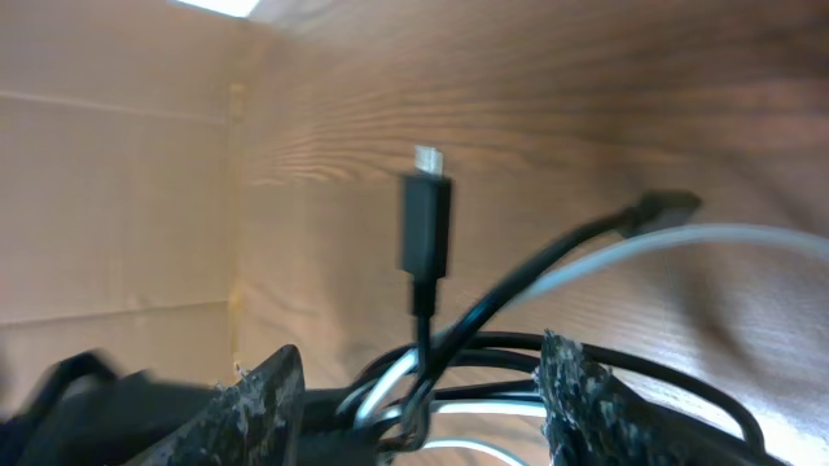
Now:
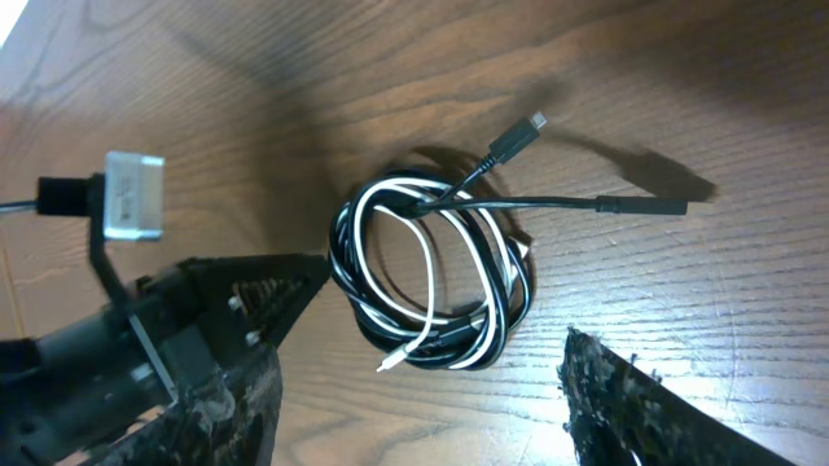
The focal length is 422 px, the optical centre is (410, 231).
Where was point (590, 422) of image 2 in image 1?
on the gripper
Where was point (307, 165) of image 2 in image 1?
[593, 151]
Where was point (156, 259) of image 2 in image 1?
[370, 200]
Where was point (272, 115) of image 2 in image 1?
[561, 84]
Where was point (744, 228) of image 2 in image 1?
out of view
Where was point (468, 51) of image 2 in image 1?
out of view
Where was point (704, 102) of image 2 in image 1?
out of view
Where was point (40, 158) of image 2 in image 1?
[286, 79]
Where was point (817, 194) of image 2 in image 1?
out of view
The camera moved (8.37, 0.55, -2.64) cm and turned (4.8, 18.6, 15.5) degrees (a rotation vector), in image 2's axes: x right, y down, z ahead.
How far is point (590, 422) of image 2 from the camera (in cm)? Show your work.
In image 1: it moves with the camera, so can't triangulate
Estimated depth ≈ 8.1 cm
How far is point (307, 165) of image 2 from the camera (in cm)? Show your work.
In image 1: (593, 151)
Lens distortion: small
With the camera's turn undone = (593, 151) rotated by (-4.8, -18.6, -15.5) degrees = (425, 167)
Shift in x = 425 - 307 = 118 px
Pixels from centre = 425 - 410 = 15 px
Depth = (focal length · move right - pixels from centre · move ahead) / shift = (422 · 8.37 - 15 · (-2.64)) / 118 = (3532.14 - (-39.6)) / 118 = 3571.74 / 118 = 30.3 cm
